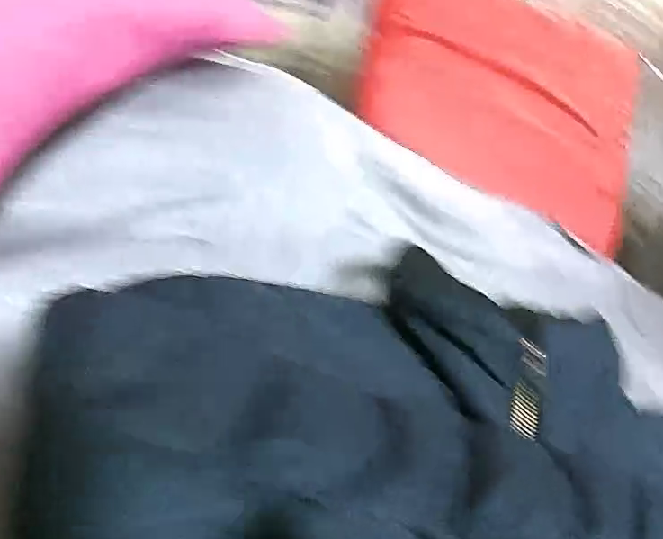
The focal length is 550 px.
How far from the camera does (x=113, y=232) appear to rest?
13.47 inches

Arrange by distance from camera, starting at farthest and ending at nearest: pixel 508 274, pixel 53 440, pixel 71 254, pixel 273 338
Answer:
pixel 508 274 → pixel 71 254 → pixel 273 338 → pixel 53 440

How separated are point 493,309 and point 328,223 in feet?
0.552

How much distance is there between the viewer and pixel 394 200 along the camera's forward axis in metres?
0.476

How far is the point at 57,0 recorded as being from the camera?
27.6 cm

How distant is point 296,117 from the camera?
0.459m

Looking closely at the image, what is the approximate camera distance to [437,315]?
0.967 ft

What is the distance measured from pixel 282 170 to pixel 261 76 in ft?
0.419

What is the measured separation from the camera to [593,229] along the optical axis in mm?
675

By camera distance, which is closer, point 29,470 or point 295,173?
point 29,470

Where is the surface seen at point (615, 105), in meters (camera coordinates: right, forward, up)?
(0.417, 0.710, 0.259)

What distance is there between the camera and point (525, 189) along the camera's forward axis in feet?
2.126

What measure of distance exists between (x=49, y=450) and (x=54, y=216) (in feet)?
0.758

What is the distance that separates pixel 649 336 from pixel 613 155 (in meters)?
0.303

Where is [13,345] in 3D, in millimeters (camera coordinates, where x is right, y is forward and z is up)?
(-155, 237, -31)

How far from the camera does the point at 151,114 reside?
38.7cm

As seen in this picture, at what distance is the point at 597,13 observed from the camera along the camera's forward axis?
714 millimetres

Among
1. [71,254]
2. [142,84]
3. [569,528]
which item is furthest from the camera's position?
[142,84]

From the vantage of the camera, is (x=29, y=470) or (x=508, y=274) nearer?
(x=29, y=470)

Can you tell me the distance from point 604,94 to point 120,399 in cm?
76.8

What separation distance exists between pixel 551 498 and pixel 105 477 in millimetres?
169

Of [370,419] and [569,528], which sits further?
[370,419]

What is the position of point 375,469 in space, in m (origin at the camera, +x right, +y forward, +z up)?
(0.018, 0.195, -0.073)
